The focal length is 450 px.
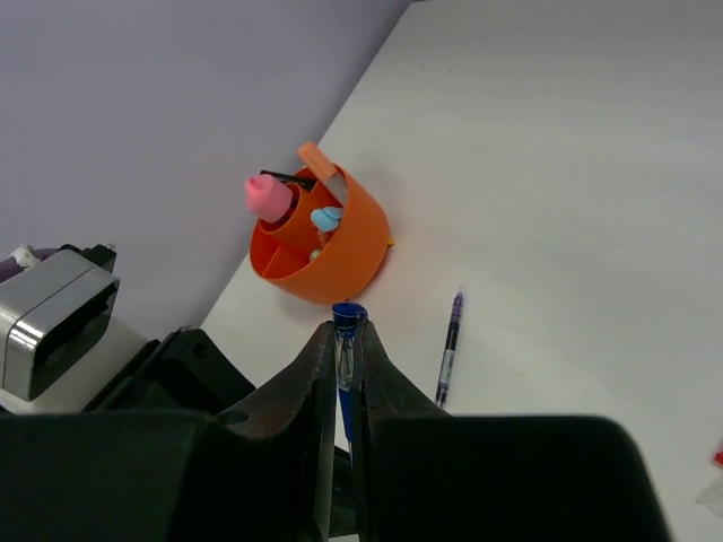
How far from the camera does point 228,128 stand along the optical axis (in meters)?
0.64

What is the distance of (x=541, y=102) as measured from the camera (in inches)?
18.43

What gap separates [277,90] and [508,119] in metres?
0.36

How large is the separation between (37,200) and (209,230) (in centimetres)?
21.8

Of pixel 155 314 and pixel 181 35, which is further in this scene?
pixel 155 314

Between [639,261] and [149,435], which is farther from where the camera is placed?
[639,261]

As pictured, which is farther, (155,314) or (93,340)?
(155,314)

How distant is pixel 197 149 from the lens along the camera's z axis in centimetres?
62.9

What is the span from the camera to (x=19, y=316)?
0.478 ft

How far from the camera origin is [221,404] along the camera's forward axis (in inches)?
7.98

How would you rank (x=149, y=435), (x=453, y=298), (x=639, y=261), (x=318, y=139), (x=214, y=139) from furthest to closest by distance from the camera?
(x=318, y=139) > (x=214, y=139) > (x=453, y=298) > (x=639, y=261) > (x=149, y=435)

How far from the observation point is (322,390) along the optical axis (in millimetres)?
89

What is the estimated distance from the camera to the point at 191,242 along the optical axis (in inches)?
26.46

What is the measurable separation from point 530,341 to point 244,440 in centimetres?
36.3

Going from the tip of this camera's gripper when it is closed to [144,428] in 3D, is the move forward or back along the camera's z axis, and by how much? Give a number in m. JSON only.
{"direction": "back", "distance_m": 0.116}

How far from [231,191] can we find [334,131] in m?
0.18

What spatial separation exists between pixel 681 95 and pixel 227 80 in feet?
1.75

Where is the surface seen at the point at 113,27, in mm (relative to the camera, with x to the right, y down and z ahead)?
(-297, -293, 524)

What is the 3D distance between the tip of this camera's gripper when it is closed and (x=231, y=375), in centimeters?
9.2

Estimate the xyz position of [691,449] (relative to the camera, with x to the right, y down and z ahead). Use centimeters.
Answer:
(20.7, 11.1, 27.8)

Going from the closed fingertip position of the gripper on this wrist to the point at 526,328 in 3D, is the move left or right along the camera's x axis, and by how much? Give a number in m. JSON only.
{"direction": "right", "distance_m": 0.143}

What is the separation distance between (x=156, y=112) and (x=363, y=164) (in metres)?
0.28

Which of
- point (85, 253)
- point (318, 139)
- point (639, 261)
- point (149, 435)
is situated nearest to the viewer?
point (149, 435)

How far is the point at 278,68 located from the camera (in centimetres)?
65.5

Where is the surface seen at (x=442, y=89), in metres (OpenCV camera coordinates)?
(0.102, -0.239, 0.576)

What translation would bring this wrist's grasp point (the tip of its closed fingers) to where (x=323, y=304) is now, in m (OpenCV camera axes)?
(-0.041, 0.016, 0.370)

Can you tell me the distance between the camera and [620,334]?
330 mm
